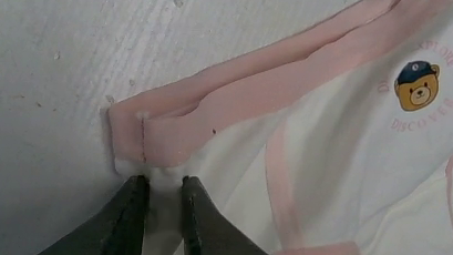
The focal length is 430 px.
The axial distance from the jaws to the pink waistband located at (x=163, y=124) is 13 mm.
